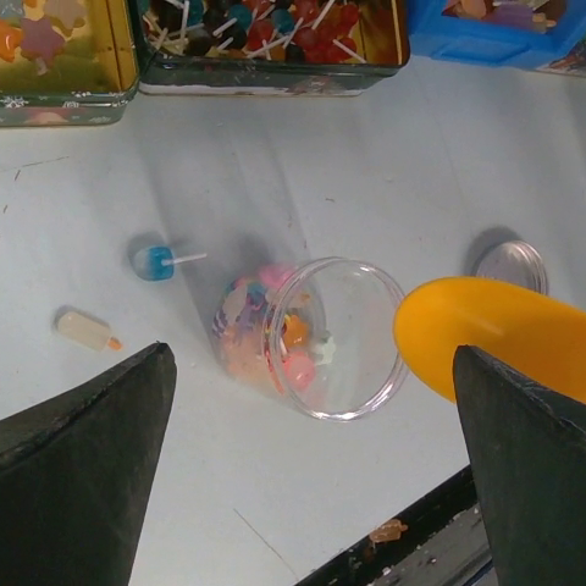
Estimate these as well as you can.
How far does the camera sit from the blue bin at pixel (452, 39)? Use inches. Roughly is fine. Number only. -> 14
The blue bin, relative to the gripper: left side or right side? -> right
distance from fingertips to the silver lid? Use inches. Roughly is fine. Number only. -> 14
